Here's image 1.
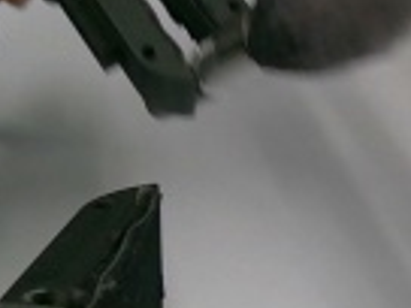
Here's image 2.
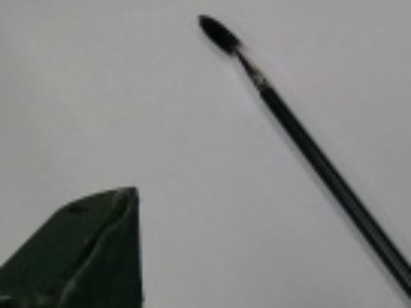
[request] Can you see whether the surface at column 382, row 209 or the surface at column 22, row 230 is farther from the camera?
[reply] Measured from the camera, the farther of the surface at column 382, row 209 and the surface at column 22, row 230 is the surface at column 22, row 230.
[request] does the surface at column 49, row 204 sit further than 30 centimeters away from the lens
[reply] No
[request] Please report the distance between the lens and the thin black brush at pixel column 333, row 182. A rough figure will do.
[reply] The thin black brush at pixel column 333, row 182 has a depth from the camera of 21 centimeters.
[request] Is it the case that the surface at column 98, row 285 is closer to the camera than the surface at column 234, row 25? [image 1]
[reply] Yes
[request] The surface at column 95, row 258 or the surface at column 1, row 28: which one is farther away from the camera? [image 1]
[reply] Of the two, the surface at column 95, row 258 and the surface at column 1, row 28, the farther is the surface at column 1, row 28.
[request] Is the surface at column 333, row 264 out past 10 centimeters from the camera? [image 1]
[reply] Yes
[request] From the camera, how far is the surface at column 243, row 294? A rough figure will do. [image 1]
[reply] The picture puts the surface at column 243, row 294 at a depth of 26 centimeters.
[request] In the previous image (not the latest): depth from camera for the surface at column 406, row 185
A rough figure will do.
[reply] The depth at the surface at column 406, row 185 is 27 centimeters.
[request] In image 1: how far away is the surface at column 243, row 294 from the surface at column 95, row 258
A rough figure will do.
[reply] The distance separating the surface at column 95, row 258 and the surface at column 243, row 294 is roughly 19 centimeters.
